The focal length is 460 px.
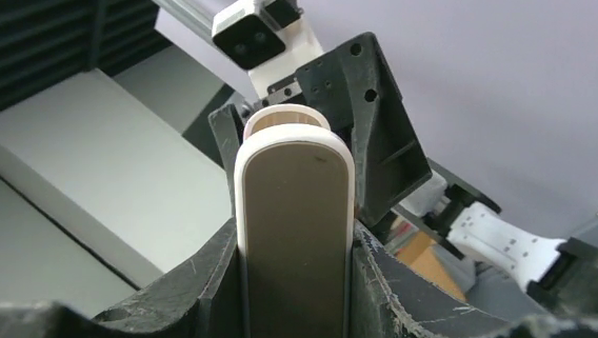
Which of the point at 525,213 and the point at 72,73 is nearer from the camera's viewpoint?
the point at 525,213

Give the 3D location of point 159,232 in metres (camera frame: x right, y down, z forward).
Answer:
(-0.859, 0.389, 2.813)

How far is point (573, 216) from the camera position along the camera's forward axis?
0.690 meters

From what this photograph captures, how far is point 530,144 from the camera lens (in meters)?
0.657

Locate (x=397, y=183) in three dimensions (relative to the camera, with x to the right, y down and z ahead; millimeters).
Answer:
(60, 9, 281)

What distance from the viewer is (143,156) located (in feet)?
10.129

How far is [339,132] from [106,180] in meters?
2.859

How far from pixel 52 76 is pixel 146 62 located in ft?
2.685

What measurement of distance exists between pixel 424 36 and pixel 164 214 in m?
2.520

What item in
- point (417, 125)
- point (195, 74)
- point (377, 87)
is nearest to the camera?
point (377, 87)

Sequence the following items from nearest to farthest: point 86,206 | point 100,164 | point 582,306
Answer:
1. point 582,306
2. point 86,206
3. point 100,164

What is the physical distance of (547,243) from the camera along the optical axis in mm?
428

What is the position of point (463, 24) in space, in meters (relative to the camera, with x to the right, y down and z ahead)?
(0.218, -0.191, 0.602)

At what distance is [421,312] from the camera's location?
7.6 cm

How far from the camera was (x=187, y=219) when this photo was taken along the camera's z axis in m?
2.929

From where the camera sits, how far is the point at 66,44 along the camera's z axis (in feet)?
10.594

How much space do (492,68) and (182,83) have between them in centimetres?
346.6

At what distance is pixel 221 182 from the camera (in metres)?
3.155

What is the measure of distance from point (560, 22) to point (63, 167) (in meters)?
2.912

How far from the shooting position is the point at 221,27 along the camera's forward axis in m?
0.315

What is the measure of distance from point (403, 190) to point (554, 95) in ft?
1.427

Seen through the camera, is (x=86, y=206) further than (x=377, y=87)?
Yes

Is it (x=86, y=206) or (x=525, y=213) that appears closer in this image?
(x=525, y=213)
